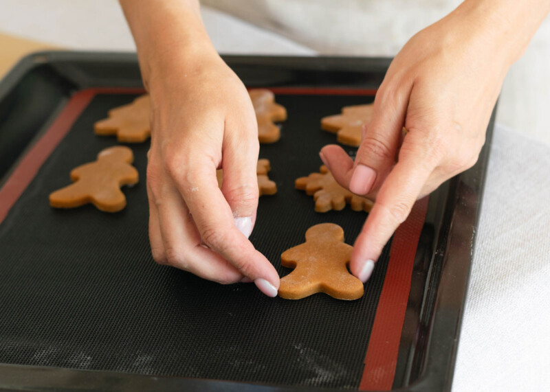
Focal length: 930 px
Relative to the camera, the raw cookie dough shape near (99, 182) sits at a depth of 0.638 meters.
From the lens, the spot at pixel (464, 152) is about 0.521 meters away.
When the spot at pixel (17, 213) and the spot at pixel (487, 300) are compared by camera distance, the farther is the spot at pixel (17, 213).
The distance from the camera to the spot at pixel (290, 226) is 0.588 meters.
